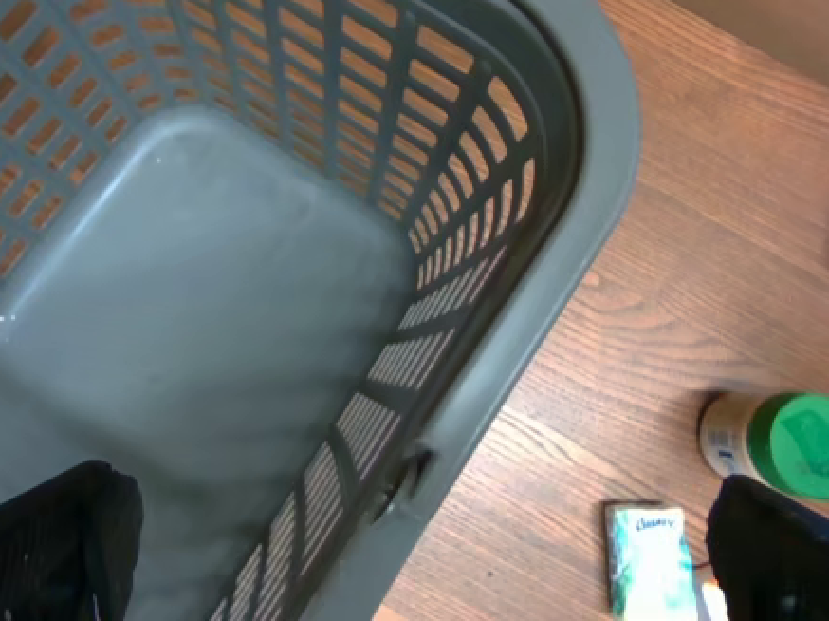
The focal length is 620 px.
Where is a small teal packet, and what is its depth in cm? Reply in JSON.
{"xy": [645, 528], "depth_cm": 42.0}
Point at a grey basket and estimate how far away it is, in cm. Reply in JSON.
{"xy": [222, 168], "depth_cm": 43.6}
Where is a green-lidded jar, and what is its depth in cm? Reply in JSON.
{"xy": [784, 439], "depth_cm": 38.3}
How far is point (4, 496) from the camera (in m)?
0.387
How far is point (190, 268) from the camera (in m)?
0.423
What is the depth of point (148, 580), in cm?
38.4
